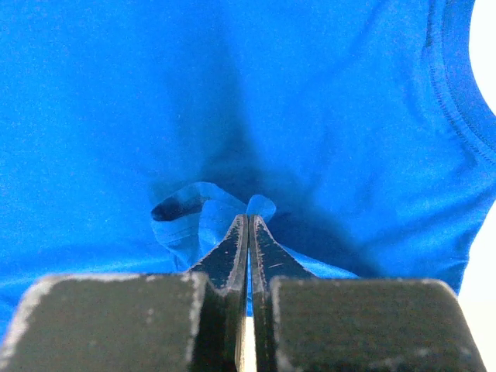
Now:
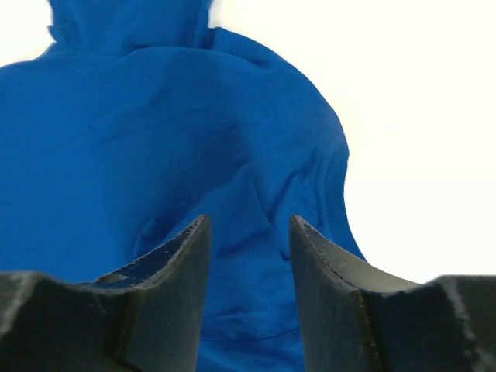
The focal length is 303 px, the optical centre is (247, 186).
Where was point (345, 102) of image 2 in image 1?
out of view
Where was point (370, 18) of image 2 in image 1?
out of view
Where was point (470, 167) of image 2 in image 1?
out of view
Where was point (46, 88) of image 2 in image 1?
out of view
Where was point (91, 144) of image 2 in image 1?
out of view
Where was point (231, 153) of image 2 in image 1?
out of view
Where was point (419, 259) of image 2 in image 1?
out of view
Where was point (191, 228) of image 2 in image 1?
on the gripper
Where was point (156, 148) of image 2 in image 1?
out of view
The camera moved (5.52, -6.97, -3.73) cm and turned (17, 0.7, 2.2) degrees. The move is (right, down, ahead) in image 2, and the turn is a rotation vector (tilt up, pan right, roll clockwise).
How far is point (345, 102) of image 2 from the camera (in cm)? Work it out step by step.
In image 1: out of view, so can't triangulate
Depth ≈ 27.9 cm
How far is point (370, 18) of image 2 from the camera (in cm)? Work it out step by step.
In image 1: out of view, so can't triangulate
Depth ≈ 28.5 cm
